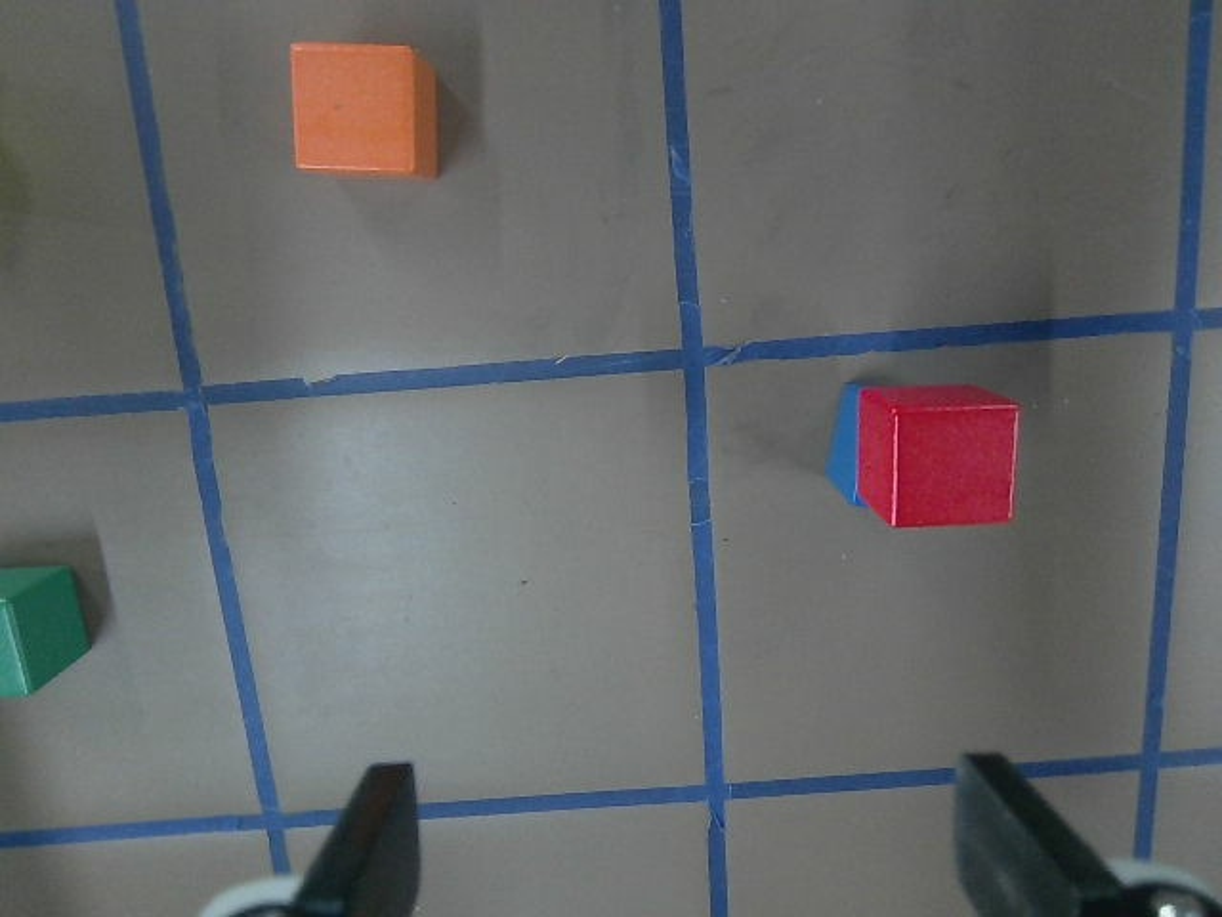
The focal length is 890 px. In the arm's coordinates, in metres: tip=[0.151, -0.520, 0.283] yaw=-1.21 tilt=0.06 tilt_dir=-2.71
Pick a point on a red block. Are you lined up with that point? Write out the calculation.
Red block: at (936, 444)
Going straight down, the gripper lands at: (637, 477)
Gap right in the image: about 0.113 m
Gap up in the image: about 0.029 m
Image right, in the arm's axes = (cos(yaw), sin(yaw)) = (cos(-1.21), sin(-1.21)) = (0.353, -0.936)
Image up, in the arm's axes = (-sin(yaw), cos(yaw)) = (0.936, 0.353)
Move = gap right * image right + gap up * image up = 0.113 * (0.353, -0.936) + 0.029 * (0.936, 0.353) = (0.067, -0.096) m
New position = tip + move = (0.151, -0.520) + (0.067, -0.096) = (0.218, -0.616) m
Length of the move = sqrt(0.067^2 + (-0.096)^2) = 0.117 m
Lined up (within 0.02 m)? 0.117 >= 0.02, so no
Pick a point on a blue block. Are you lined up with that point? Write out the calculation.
Blue block: at (842, 467)
Going straight down, the gripper lands at: (637, 477)
Gap right in the image: about 0.096 m
Gap up in the image: about 0.008 m
Image right, in the arm's axes = (cos(yaw), sin(yaw)) = (cos(-1.21), sin(-1.21)) = (0.353, -0.936)
Image up, in the arm's axes = (-sin(yaw), cos(yaw)) = (0.936, 0.353)
Move = gap right * image right + gap up * image up = 0.096 * (0.353, -0.936) + 0.008 * (0.936, 0.353) = (0.041, -0.087) m
New position = tip + move = (0.151, -0.520) + (0.041, -0.087) = (0.192, -0.607) m
Length of the move = sqrt(0.041^2 + (-0.087)^2) = 0.096 m
Lined up (within 0.02 m)? 0.096 >= 0.02, so no
